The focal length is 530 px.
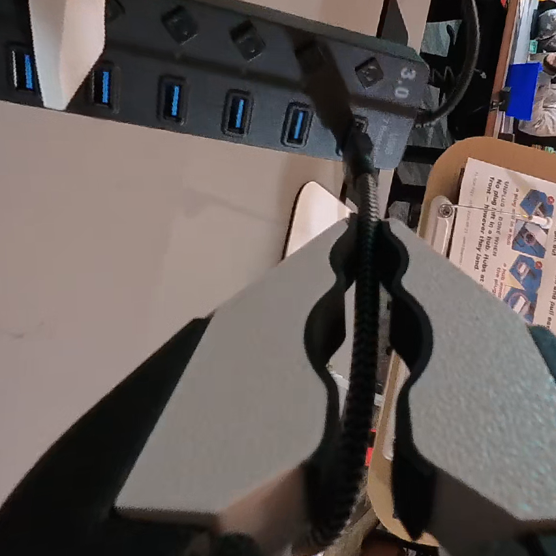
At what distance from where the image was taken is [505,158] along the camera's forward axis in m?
0.417

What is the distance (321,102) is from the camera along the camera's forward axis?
0.638ft

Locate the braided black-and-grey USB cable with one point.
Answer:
(355, 373)

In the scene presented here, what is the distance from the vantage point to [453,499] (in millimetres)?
66

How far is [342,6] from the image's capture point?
494 mm

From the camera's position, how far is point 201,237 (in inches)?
14.68

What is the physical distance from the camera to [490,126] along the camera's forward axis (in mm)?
1688

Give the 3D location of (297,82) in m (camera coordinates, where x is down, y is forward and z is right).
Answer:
(-0.071, 0.190, 0.009)

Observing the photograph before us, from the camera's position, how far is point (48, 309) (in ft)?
0.912

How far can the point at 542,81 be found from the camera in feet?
6.620
